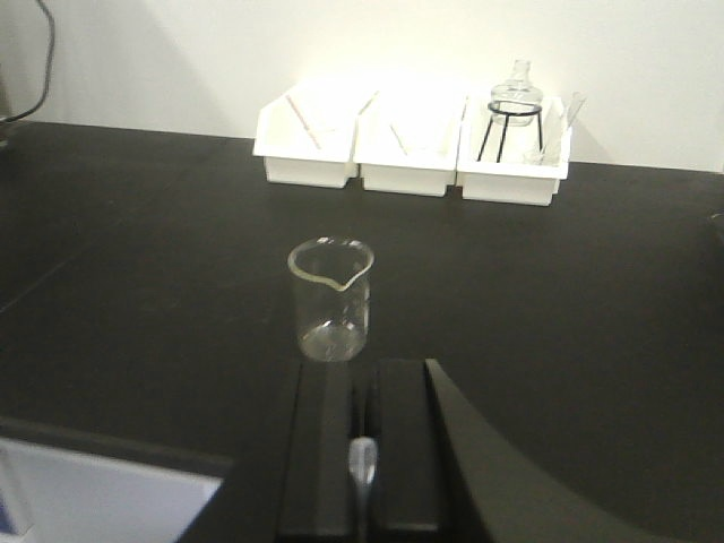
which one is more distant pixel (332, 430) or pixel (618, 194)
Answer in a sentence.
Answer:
Pixel (618, 194) is further.
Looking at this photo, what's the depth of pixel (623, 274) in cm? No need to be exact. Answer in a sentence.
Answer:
Its depth is about 68 centimetres.
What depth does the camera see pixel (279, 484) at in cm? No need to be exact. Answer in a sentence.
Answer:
It's roughly 8 centimetres from the lens.
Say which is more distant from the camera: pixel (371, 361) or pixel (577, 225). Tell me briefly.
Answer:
Looks like pixel (577, 225).
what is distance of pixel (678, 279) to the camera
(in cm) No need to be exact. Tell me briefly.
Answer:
Maybe 67 centimetres.
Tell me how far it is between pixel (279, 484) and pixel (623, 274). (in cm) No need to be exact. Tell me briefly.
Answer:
Approximately 68 centimetres.
